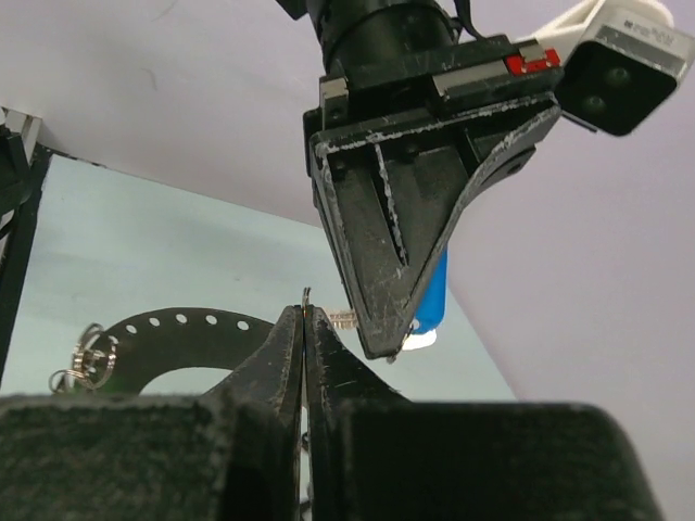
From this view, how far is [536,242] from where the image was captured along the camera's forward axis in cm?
81.2

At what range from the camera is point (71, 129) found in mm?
639

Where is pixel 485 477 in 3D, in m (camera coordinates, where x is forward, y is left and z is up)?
(0.032, -0.009, -0.015)

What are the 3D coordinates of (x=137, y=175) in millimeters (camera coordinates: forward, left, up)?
(719, 336, 136)

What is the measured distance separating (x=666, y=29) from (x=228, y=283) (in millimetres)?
500

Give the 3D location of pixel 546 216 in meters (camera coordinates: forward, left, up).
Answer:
(0.807, -0.329, 0.073)

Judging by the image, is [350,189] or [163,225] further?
[163,225]

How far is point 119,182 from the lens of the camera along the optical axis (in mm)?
615

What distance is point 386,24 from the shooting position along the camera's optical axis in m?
0.201

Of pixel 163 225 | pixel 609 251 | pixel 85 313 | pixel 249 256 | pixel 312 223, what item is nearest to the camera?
pixel 85 313

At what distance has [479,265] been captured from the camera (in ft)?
2.946

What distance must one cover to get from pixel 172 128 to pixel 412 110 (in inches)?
23.32

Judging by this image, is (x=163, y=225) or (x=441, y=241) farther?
(x=163, y=225)

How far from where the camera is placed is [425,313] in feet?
0.605

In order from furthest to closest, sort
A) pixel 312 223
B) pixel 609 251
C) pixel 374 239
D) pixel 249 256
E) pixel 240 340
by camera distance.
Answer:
pixel 312 223, pixel 609 251, pixel 249 256, pixel 240 340, pixel 374 239

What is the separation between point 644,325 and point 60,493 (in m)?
0.760

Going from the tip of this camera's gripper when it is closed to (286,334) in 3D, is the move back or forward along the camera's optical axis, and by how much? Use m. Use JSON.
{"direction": "back", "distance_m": 0.037}

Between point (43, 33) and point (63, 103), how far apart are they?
0.307ft

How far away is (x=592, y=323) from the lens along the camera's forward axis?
0.714 m

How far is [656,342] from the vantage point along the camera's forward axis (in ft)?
2.120

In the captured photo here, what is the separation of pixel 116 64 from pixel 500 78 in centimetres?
58.7

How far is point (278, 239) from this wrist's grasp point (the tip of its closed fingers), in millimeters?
591

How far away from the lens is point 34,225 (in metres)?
0.485

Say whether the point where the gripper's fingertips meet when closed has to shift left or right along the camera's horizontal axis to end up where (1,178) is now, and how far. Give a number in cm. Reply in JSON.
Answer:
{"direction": "left", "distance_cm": 25.3}

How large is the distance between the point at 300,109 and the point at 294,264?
24.5 cm

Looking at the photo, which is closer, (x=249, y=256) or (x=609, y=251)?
(x=249, y=256)

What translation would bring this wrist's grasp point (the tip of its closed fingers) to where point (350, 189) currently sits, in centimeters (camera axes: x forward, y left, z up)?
(3.9, -1.4, 4.6)
